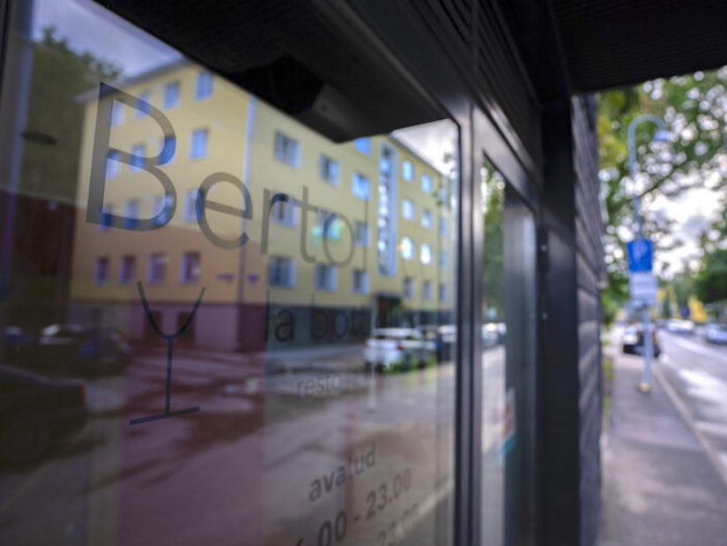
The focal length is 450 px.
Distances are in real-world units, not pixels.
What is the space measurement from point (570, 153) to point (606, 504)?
319 centimetres

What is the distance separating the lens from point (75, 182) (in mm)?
9938

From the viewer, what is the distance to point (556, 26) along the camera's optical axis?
74.5 inches

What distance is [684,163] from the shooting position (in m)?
11.5

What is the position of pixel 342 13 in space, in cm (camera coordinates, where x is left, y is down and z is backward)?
(4, -49, -85)

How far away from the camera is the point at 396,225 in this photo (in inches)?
82.1

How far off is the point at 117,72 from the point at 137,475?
15.0ft

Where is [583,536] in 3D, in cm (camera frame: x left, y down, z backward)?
(-113, 134, -223)

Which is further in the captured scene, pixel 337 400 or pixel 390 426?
pixel 390 426

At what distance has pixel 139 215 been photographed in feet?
4.03

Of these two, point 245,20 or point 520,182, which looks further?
point 520,182

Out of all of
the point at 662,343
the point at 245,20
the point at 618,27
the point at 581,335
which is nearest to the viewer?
the point at 245,20

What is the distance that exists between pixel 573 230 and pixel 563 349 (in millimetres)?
600

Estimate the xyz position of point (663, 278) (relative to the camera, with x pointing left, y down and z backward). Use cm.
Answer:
(-1422, 25, -2049)

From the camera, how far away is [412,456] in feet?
7.55

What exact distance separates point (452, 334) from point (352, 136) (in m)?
0.84

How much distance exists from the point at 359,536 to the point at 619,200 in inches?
491

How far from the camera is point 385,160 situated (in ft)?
6.83

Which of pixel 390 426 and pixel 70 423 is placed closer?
pixel 390 426

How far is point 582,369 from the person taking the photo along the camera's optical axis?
2.41 m

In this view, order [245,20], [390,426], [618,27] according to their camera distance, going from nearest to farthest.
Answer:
[245,20] → [618,27] → [390,426]

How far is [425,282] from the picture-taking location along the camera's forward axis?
6.84 ft

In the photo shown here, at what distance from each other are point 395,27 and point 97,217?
717 millimetres
